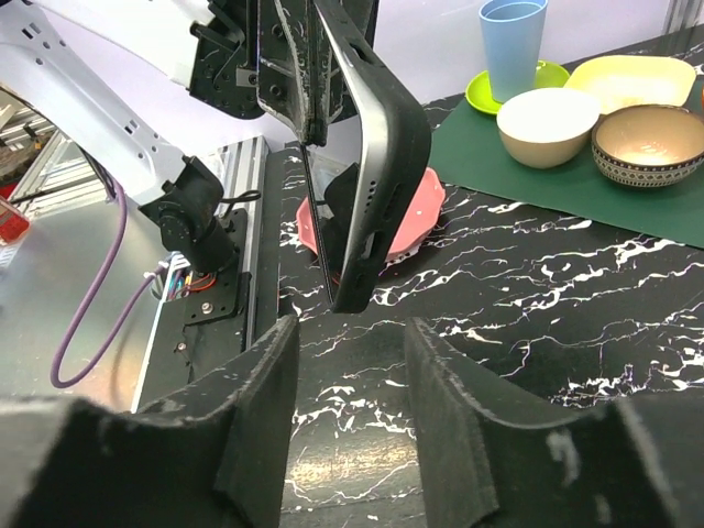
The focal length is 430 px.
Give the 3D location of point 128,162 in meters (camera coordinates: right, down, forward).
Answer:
(-0.233, -0.109, 0.437)

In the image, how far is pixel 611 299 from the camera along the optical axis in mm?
415

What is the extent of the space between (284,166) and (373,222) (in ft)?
2.067

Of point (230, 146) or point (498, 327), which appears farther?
point (230, 146)

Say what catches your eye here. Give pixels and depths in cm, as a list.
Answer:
- phone [398,138]: 10.6 cm

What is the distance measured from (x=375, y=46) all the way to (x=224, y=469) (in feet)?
2.425

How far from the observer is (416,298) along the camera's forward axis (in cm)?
47.5

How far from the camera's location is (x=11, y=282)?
70.1 cm

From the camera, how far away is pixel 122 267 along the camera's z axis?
64.5cm

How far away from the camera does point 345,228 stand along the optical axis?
14.6cm

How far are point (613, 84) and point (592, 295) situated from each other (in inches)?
14.44

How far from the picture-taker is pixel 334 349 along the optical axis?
1.511 feet

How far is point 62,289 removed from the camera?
0.652m

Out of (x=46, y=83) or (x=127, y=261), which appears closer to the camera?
(x=46, y=83)

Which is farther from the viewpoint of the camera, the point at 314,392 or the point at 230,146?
the point at 230,146

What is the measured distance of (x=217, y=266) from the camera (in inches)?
22.02

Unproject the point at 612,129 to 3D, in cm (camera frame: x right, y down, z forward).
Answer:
(29.5, -16.1, 49.2)

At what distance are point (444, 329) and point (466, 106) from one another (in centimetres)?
41.2
